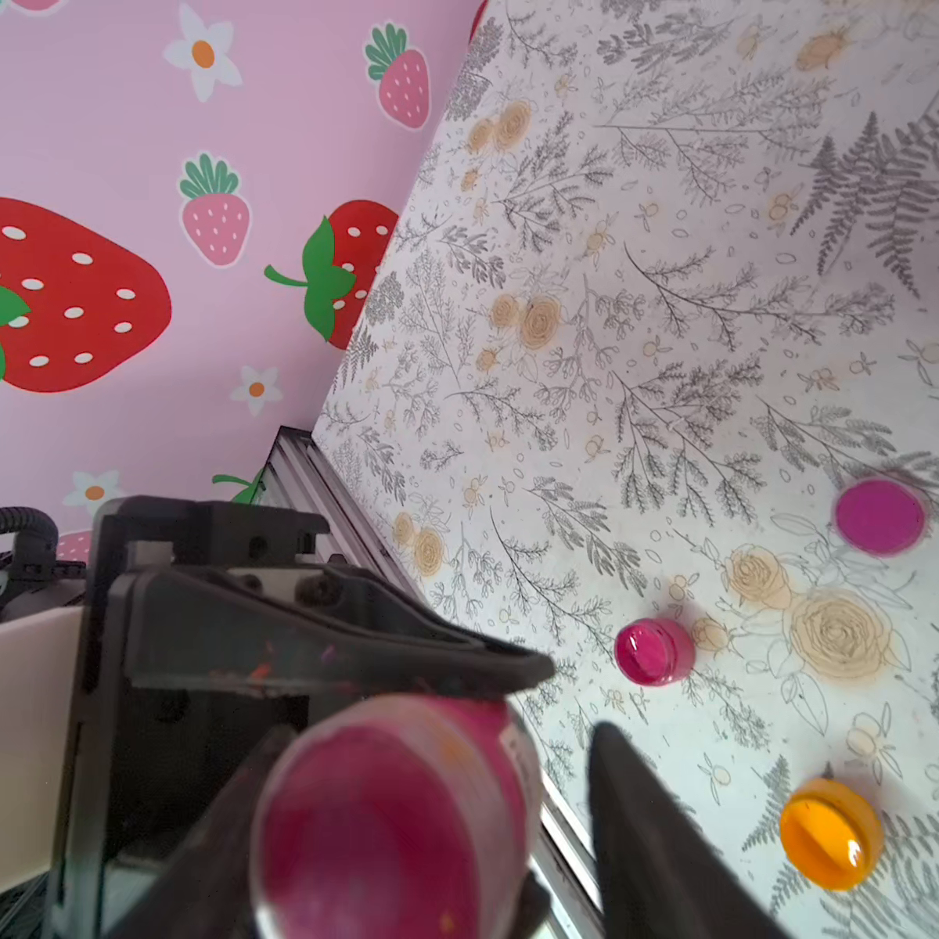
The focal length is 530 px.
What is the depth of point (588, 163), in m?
0.380
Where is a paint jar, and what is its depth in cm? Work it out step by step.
Location: (827, 826)
Opposite edges: (802, 873), (860, 796)
Size in pixels = sqrt((860 - 802)**2 + (873 - 796)**2) = 96 px
Real size ~ 4.0 cm
Depth = focal length * real size / size in pixels = 530 * 4.0 / 96 = 22.1 cm
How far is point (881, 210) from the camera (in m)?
0.257
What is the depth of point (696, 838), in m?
0.068
